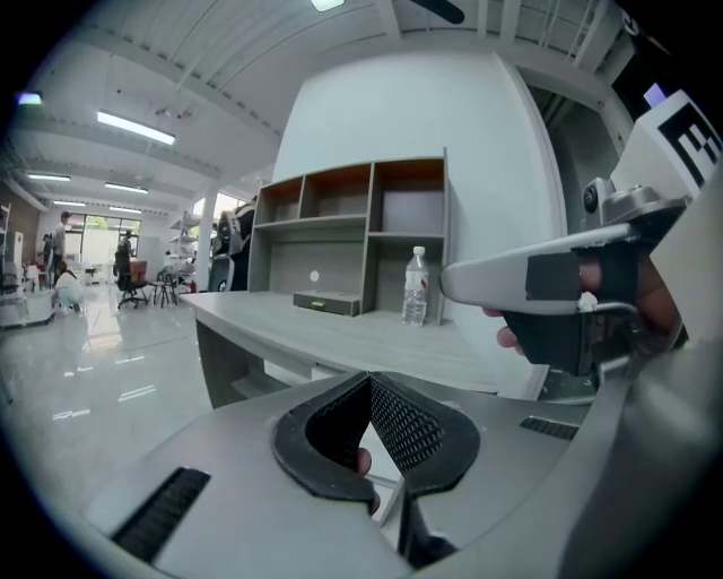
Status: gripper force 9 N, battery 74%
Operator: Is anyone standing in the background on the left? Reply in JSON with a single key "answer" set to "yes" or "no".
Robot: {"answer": "yes"}
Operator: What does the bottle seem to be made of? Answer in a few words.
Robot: Clear plastic
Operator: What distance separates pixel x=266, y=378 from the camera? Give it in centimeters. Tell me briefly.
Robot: Looks like 70.7cm.
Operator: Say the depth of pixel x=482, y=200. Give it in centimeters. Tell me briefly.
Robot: 54.1cm, roughly.
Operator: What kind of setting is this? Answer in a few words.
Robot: A large indoor workspace
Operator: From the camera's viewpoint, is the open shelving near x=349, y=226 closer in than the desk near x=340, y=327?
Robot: No.
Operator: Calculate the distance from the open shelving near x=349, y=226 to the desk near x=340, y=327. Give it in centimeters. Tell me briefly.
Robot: Roughly 43.6cm in a straight line.
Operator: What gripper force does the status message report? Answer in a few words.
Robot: 9 N
